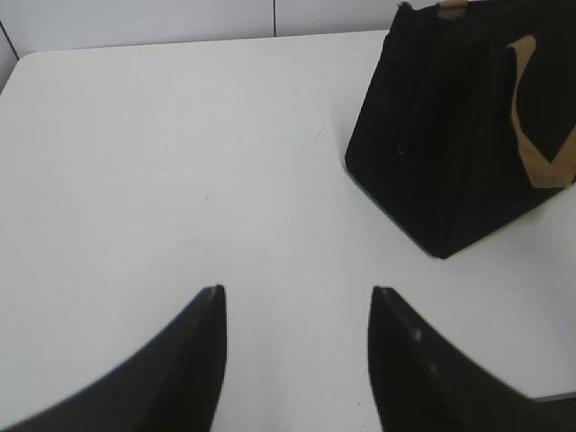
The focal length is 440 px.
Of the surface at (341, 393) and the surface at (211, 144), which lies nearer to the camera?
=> The surface at (341, 393).
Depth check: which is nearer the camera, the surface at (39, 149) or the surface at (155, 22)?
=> The surface at (39, 149).
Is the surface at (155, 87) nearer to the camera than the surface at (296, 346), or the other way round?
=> The surface at (296, 346).
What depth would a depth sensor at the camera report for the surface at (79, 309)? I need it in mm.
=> About 362 mm.
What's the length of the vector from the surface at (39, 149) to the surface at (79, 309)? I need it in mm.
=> About 224 mm.
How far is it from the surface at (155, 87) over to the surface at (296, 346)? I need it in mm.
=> About 402 mm.
